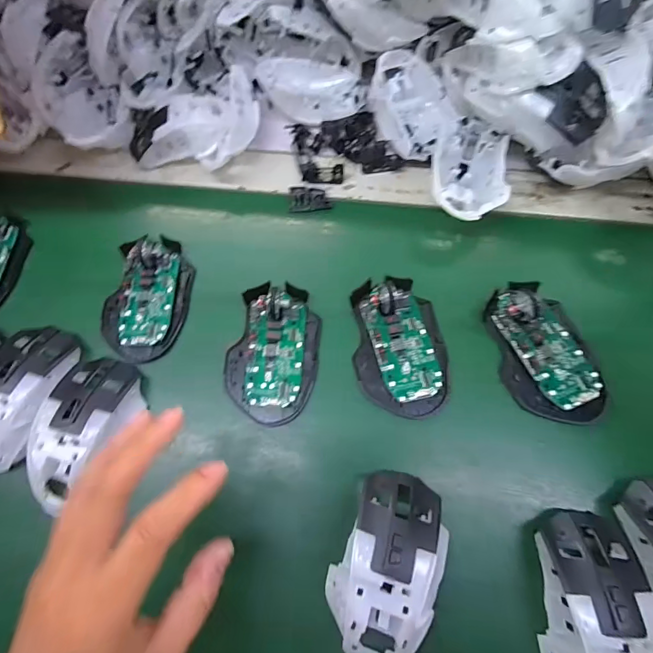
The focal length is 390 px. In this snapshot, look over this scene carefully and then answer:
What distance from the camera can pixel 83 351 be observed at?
31.5 cm

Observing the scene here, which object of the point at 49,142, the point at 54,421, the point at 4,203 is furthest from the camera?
the point at 49,142

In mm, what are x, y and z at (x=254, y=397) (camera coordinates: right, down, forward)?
(-57, 55, 306)

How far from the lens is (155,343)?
0.320 meters

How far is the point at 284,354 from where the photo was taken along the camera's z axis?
0.319m

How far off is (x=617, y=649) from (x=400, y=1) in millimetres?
533

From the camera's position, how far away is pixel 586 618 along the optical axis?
247mm

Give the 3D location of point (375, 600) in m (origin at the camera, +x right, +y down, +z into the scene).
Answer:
(0.029, 0.168, 0.248)

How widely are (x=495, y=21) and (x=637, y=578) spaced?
40.2cm

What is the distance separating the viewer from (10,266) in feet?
1.135

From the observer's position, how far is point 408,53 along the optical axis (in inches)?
15.37

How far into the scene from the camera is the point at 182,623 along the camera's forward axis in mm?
180

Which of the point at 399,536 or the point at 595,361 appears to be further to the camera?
the point at 595,361

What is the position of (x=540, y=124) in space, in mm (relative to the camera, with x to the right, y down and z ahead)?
(180, -172, 343)

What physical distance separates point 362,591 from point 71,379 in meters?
0.258

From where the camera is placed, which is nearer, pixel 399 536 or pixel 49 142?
pixel 399 536

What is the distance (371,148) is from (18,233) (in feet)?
1.169

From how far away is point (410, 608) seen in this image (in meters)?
0.247

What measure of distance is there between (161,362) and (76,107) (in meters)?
0.297

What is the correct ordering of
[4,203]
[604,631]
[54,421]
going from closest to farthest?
[604,631] < [54,421] < [4,203]

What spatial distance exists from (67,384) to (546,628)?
1.228 ft

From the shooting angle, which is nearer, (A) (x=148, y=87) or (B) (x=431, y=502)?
(B) (x=431, y=502)

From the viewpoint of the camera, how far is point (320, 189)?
1.252ft
